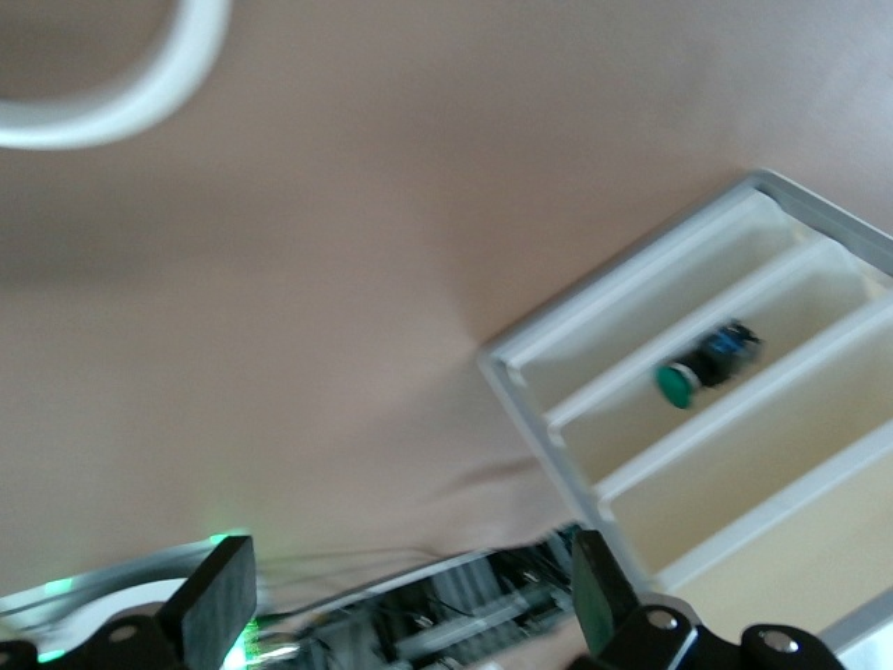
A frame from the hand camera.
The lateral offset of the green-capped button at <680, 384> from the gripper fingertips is 18.3 cm right.
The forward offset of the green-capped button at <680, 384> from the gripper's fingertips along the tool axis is 24.5 cm.
